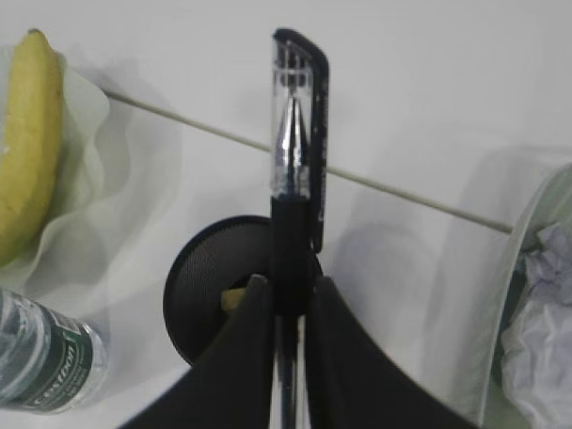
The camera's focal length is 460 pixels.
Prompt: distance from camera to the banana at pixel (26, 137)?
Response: about 0.366 m

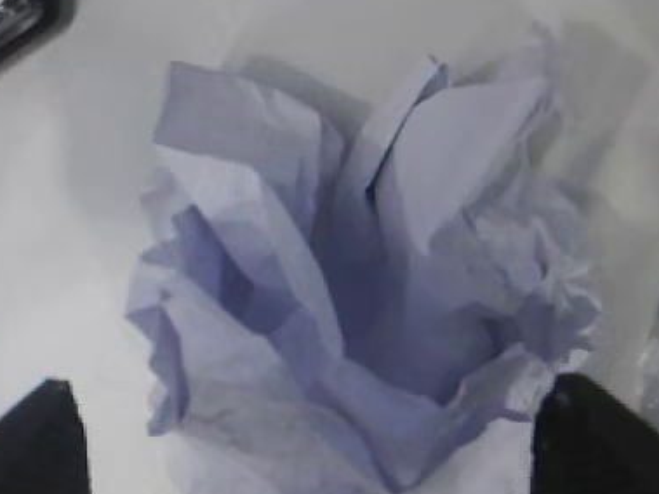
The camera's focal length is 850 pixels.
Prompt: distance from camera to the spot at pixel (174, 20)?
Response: about 0.184 m

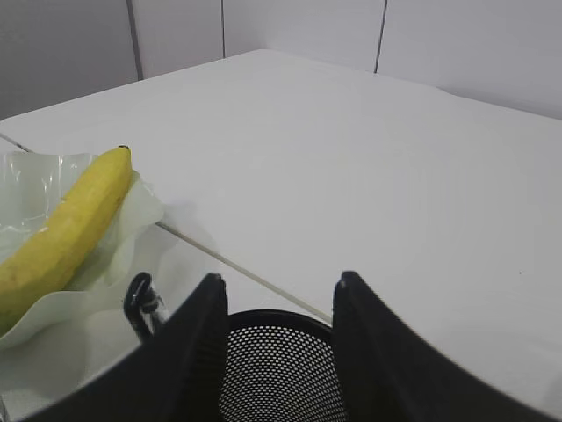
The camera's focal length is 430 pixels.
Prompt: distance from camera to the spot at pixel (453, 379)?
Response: about 0.069 m

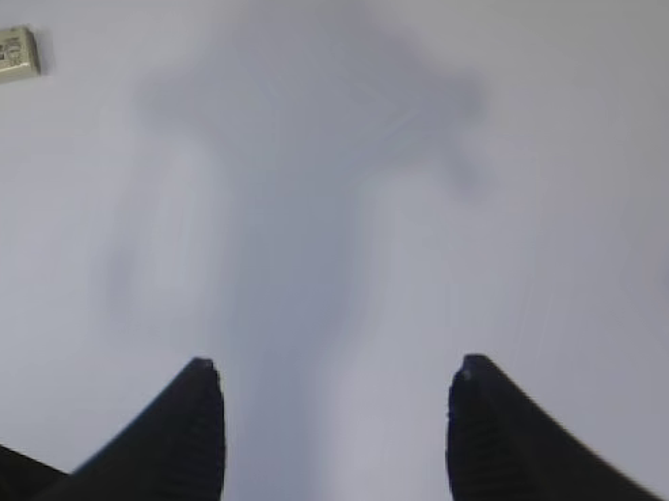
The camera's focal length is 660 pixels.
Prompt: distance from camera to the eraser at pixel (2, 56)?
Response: about 0.326 m

